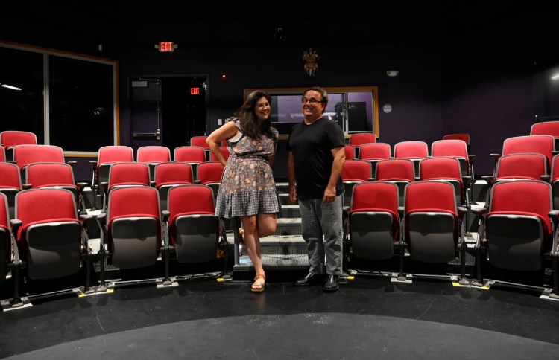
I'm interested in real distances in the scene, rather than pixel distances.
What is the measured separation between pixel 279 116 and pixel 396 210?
14.1 feet

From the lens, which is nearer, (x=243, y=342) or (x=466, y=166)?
(x=243, y=342)

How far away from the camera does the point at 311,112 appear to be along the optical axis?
7.61 feet

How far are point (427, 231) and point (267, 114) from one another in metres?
1.31

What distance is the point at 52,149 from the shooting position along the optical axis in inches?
156

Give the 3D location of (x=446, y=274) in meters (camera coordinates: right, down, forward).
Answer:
(1.17, 0.67, 2.69)

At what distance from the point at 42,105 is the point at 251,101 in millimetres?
4544

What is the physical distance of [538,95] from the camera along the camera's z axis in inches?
199

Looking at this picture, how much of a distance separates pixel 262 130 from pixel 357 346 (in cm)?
134

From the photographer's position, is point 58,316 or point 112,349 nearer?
point 112,349

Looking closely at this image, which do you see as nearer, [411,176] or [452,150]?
[411,176]

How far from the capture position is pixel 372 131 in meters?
6.40

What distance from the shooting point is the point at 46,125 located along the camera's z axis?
5.42 meters

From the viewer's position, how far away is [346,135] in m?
6.24

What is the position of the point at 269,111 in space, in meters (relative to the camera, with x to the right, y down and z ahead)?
(-0.06, -0.41, 2.29)

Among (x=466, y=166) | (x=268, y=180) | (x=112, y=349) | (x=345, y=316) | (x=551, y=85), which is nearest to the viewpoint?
(x=112, y=349)

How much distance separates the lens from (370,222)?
2.62m

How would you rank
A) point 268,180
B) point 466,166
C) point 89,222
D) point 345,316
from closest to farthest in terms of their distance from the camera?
point 345,316
point 268,180
point 89,222
point 466,166

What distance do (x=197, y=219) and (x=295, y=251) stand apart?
806mm

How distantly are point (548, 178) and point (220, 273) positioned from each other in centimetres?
264

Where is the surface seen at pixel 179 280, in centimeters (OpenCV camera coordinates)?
(-70, 70, 266)

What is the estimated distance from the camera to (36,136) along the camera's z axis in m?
5.36

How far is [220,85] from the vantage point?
6160mm
